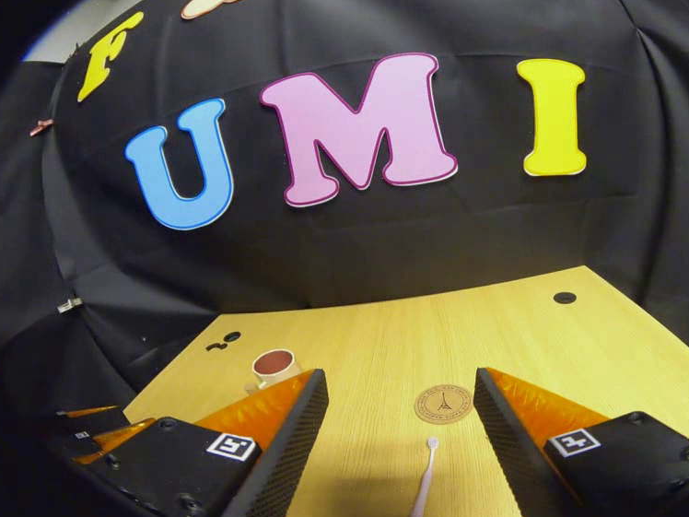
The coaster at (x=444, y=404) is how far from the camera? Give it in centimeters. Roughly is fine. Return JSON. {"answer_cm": 37}
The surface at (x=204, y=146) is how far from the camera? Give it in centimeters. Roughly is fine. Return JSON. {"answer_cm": 56}
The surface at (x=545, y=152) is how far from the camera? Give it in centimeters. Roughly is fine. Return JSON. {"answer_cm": 50}
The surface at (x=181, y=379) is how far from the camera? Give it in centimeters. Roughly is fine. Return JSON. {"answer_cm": 59}
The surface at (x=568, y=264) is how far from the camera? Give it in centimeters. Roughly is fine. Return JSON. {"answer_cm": 62}
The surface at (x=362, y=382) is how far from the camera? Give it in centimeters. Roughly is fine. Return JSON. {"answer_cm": 48}
